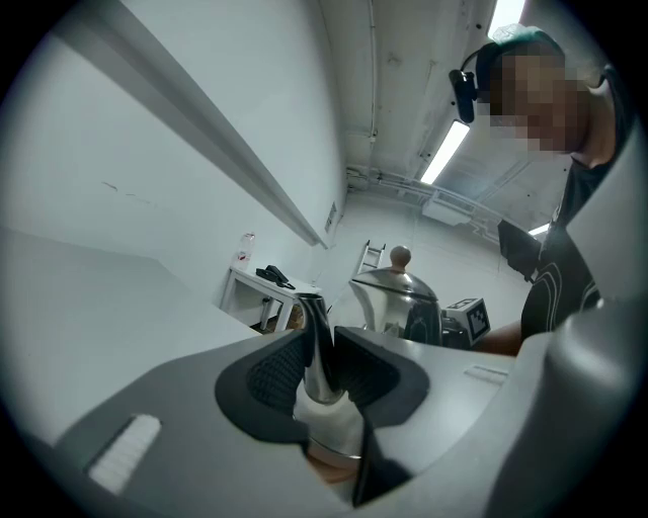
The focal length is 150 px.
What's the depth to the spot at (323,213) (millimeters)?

Approx. 2351 millimeters

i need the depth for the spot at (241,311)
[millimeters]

Approx. 1353 millimeters

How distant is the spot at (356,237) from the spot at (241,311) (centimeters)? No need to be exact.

Approx. 277 centimeters

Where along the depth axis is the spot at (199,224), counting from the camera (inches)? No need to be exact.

Approx. 28 inches

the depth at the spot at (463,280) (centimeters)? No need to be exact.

Approx. 278 centimeters

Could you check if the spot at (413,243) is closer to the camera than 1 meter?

No

